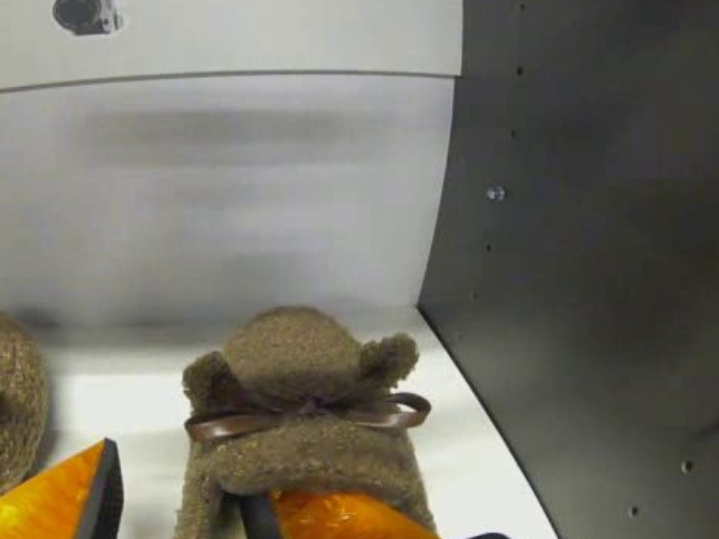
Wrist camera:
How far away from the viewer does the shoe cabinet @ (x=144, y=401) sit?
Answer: 21.5 cm.
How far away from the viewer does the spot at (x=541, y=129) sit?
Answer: 18.7 cm.
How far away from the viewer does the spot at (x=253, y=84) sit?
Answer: 20.6 cm.
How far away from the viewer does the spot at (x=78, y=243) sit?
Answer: 21.9 cm.
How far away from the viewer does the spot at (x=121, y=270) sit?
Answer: 23.5 cm.
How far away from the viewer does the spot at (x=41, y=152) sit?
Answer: 18.9 cm.
